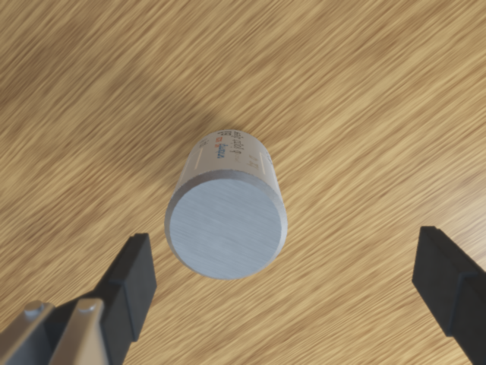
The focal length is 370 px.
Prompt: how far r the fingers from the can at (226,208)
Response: 0.076 m.

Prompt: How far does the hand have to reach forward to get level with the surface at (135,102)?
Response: 0.178 m.

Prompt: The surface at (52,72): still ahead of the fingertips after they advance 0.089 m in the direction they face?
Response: Yes.

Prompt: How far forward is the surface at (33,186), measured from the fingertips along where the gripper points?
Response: 0.173 m.

